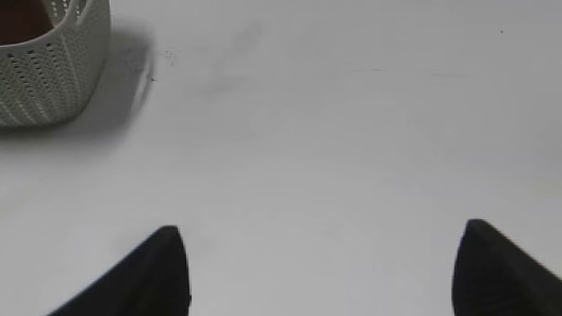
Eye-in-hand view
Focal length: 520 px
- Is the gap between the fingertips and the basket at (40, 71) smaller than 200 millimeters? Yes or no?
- no
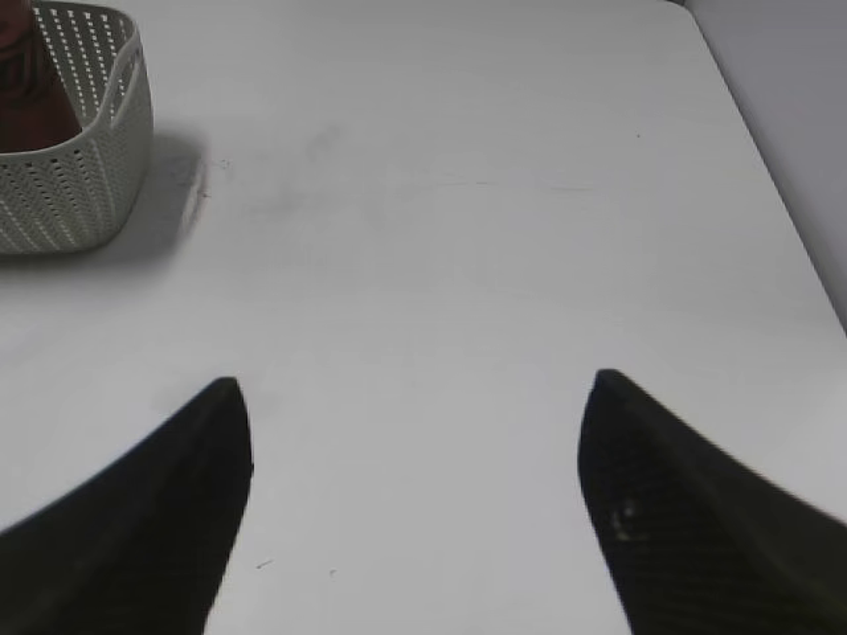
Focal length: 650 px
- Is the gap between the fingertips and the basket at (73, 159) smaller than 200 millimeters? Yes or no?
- no
